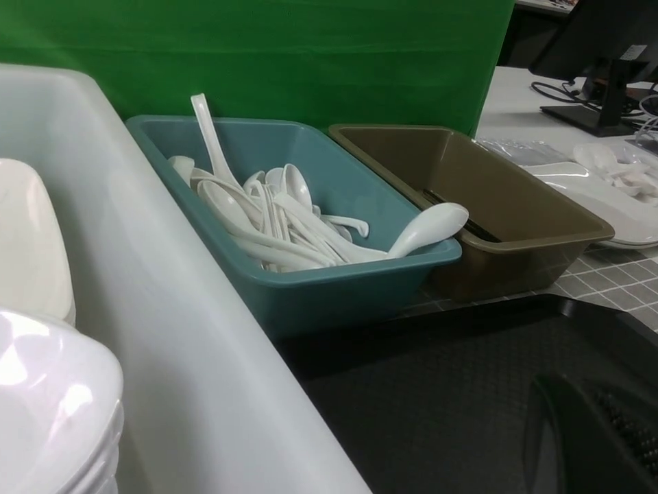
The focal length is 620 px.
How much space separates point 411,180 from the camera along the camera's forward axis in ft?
2.884

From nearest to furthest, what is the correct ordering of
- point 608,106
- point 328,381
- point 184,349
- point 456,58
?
point 184,349
point 328,381
point 456,58
point 608,106

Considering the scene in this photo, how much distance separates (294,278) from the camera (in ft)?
1.484

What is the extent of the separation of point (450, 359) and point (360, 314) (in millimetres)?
94

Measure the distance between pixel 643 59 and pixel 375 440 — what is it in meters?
1.361

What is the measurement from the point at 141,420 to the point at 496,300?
419 millimetres

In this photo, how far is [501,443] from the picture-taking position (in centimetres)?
48.2

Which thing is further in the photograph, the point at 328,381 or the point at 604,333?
the point at 604,333

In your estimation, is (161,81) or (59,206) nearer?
(59,206)

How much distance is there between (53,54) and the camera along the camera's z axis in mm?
572

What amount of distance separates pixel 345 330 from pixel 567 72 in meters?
1.108

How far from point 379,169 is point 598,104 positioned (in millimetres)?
1274

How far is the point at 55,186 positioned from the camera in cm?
54.9

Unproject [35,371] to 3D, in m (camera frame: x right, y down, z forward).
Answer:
(-0.134, 0.057, 0.287)

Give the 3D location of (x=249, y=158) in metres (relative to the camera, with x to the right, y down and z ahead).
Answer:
(-0.092, -0.103, 0.719)

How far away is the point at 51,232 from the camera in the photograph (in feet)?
1.525

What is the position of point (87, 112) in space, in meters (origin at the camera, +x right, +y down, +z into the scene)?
(-0.188, -0.105, 0.491)

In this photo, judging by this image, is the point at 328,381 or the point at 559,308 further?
the point at 559,308

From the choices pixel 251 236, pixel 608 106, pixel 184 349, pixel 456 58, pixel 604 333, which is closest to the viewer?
pixel 184 349

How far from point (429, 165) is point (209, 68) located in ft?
1.177

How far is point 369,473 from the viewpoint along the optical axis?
0.428 metres

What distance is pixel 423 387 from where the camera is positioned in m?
0.519

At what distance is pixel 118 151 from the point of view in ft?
1.431
